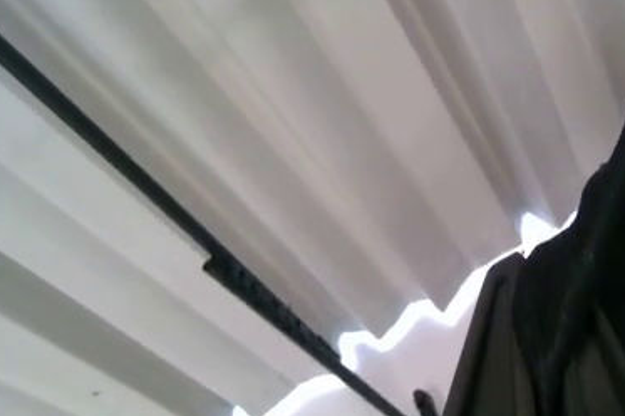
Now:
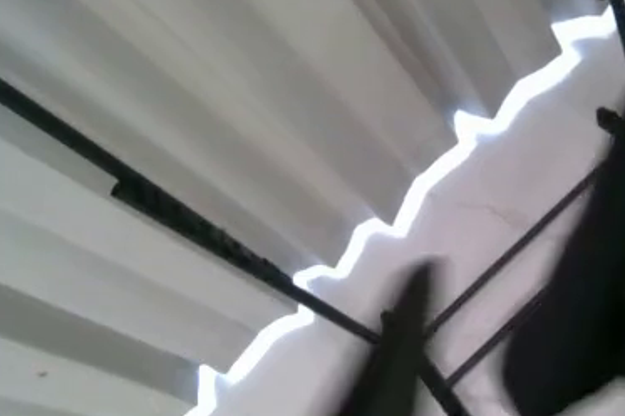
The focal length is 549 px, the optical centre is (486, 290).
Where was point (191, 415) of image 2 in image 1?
out of view
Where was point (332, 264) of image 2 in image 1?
[378, 335]
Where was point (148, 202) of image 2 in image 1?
[234, 281]
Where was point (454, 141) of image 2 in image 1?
[518, 242]
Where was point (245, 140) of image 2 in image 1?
[326, 213]
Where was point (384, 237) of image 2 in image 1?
[433, 322]
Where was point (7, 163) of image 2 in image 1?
[121, 205]
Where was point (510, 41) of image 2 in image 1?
[587, 162]
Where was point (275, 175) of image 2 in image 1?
[346, 247]
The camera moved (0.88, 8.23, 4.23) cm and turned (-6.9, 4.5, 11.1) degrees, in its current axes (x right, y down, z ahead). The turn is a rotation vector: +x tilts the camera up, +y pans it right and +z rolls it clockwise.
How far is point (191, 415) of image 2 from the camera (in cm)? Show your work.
Same point in image 1: out of view, so can't triangulate
Estimated depth ≈ 143.2 cm
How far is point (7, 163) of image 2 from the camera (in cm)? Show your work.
Same point in image 1: (121, 205)
Lens distortion: too large to triangulate
Estimated depth ≈ 93.6 cm
